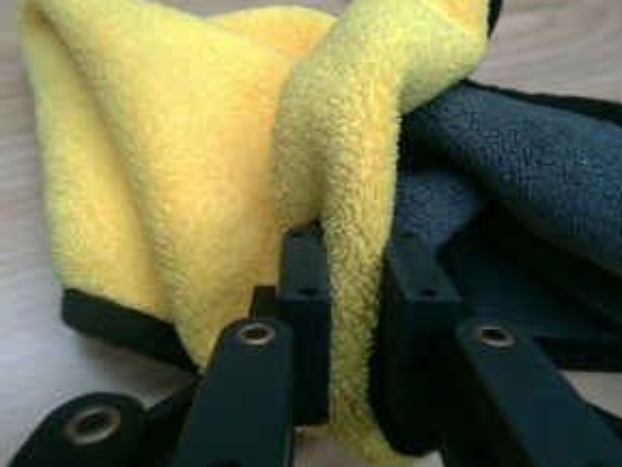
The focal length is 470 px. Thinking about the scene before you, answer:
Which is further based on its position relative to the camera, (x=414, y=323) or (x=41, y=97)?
(x=41, y=97)

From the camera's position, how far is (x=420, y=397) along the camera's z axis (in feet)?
0.249

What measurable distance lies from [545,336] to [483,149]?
0.055 metres

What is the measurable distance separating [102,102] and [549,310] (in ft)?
0.426

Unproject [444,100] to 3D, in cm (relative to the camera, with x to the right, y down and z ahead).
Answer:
(3.3, -3.3, 11.7)

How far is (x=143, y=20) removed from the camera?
129 millimetres

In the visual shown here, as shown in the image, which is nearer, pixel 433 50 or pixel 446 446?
pixel 446 446

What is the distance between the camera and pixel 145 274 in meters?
0.105

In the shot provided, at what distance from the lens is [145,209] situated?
0.106 m

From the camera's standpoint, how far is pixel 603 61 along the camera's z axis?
274 mm

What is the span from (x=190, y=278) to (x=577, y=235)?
0.082 metres

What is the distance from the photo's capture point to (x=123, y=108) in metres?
0.110

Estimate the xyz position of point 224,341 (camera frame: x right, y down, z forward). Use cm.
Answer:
(-1.3, 1.6, 6.8)

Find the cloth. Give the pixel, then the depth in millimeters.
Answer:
(276, 160), 111 millimeters

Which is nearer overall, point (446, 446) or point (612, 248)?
point (446, 446)

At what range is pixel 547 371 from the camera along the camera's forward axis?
0.062m

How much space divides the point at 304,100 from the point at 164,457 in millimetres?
70

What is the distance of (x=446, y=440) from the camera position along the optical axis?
7.2 centimetres
